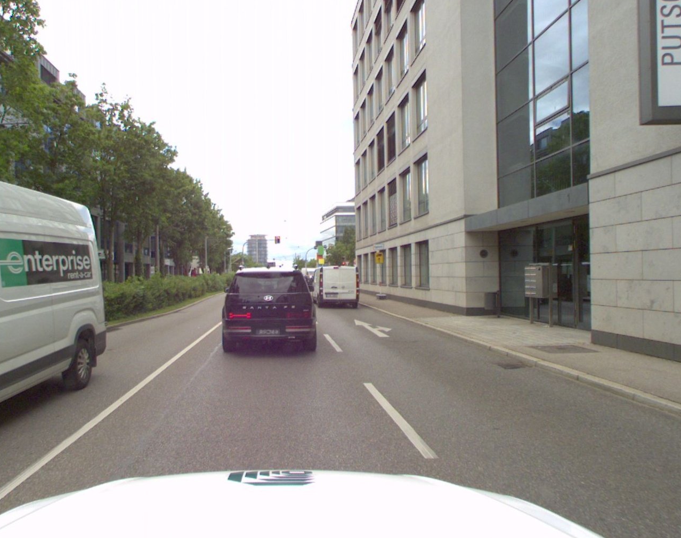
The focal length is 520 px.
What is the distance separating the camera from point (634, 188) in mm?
9916

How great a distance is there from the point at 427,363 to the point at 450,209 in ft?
36.4

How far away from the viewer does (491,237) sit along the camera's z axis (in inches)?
711

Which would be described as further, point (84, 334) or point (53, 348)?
point (84, 334)

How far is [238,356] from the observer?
964 centimetres

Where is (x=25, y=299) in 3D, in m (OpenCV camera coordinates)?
(-3.58, 0.33, 5.38)

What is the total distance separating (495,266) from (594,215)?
278 inches

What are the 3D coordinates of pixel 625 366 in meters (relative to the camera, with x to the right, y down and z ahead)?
(4.14, 1.44, 8.43)

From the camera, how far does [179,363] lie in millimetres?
8985

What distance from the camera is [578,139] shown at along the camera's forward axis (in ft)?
44.9

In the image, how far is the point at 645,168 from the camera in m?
9.65

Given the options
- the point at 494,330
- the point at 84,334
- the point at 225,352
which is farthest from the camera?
the point at 494,330

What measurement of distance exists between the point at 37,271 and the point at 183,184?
45817 millimetres

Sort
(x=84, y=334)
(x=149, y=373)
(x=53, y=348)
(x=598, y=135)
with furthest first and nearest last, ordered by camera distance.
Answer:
1. (x=598, y=135)
2. (x=149, y=373)
3. (x=84, y=334)
4. (x=53, y=348)

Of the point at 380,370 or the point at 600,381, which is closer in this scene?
the point at 600,381

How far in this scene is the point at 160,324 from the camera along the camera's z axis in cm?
1694

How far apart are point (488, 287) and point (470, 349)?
293 inches

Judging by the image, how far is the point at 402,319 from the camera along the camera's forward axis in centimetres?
1793

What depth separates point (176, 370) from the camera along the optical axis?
26.8ft

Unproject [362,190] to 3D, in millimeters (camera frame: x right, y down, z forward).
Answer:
(1292, -5496, 37337)

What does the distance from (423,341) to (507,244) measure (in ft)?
24.1

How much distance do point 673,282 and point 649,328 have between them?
0.98 metres

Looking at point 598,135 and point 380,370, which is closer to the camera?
point 380,370
